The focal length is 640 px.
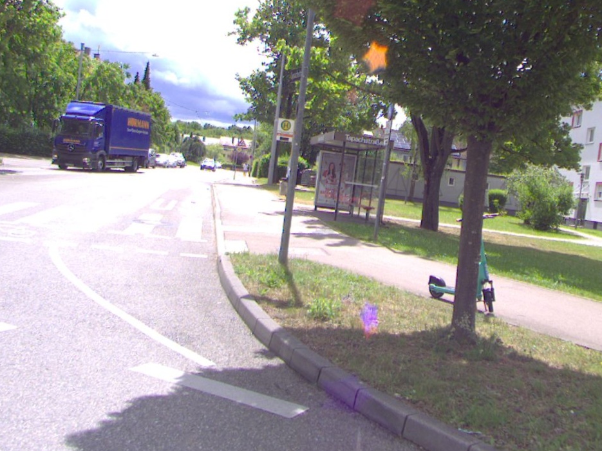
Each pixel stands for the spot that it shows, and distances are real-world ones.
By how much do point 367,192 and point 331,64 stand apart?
4474 millimetres

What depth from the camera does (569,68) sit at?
4868 mm

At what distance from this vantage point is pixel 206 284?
849cm

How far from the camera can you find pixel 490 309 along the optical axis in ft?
26.4

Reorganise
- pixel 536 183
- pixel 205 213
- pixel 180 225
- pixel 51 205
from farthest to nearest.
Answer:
pixel 536 183 → pixel 205 213 → pixel 51 205 → pixel 180 225

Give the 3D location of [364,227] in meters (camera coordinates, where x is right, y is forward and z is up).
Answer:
(1.73, 16.92, -0.05)

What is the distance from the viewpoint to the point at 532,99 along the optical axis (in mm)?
5080

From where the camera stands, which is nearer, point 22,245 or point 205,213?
point 22,245

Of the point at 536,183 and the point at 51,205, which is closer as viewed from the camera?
the point at 51,205

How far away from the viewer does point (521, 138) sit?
18.9 ft

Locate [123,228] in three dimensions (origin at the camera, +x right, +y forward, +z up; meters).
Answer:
(-3.61, 13.38, -0.05)

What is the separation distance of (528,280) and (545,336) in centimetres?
399

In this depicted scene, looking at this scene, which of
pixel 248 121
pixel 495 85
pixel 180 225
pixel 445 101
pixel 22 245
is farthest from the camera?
pixel 248 121

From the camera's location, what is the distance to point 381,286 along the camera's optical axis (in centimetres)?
886

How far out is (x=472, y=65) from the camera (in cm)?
586

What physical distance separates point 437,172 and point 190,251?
41.6 ft

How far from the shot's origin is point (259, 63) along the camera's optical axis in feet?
145

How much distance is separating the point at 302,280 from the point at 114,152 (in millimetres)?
34028

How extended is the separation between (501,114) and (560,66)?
635mm

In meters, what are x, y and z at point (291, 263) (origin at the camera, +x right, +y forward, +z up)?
(-0.13, 9.68, -0.55)

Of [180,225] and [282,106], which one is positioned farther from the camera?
[282,106]

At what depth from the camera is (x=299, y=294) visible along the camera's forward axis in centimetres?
767

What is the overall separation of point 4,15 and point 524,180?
27.6m
